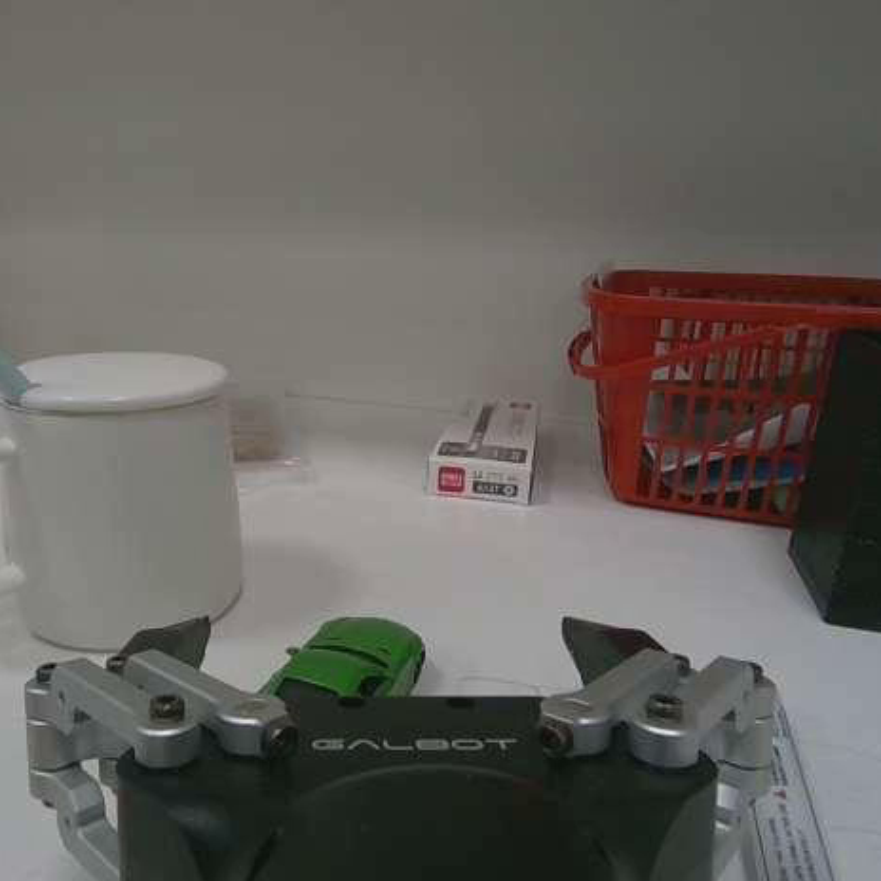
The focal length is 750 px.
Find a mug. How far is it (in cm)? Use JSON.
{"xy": [105, 494], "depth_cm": 25.4}
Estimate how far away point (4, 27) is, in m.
0.626
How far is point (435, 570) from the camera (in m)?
0.337
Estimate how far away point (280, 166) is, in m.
0.584
